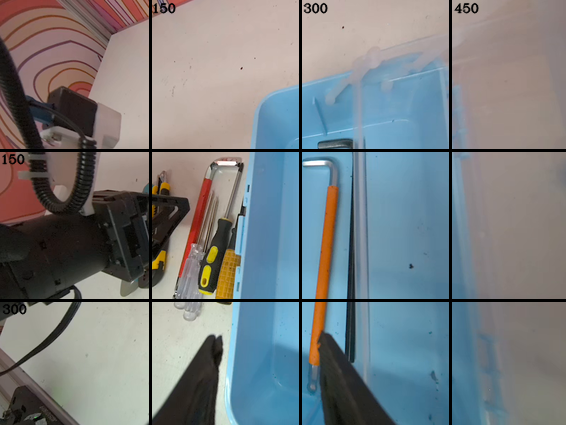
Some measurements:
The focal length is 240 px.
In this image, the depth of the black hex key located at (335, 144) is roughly 26cm.
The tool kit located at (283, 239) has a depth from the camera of 26cm.
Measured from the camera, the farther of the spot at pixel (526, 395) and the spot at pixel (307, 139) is the spot at pixel (307, 139).
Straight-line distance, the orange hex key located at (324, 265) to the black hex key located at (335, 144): 12cm.
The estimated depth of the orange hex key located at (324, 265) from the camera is 23cm.
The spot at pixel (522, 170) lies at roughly 21cm from the camera.
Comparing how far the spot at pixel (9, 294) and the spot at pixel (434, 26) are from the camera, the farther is the spot at pixel (434, 26).
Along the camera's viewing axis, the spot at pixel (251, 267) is 21cm out.
